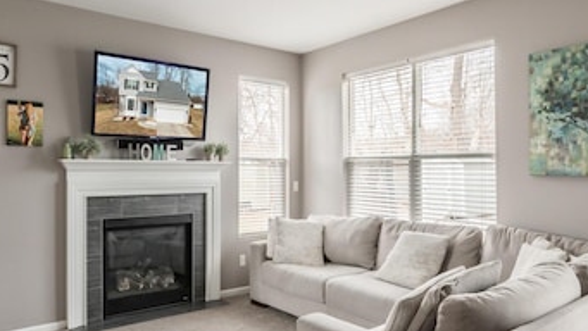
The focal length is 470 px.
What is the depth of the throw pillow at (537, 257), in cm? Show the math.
Edge pixels: (509, 277), (568, 257)
Real size: about 39.2 cm
Size in pixels = sqrt((568 - 509)^2 + (277 - 257)^2) = 62 px
Depth = focal length * real size / size in pixels = 470 * 39.2 / 62 = 297.2 cm
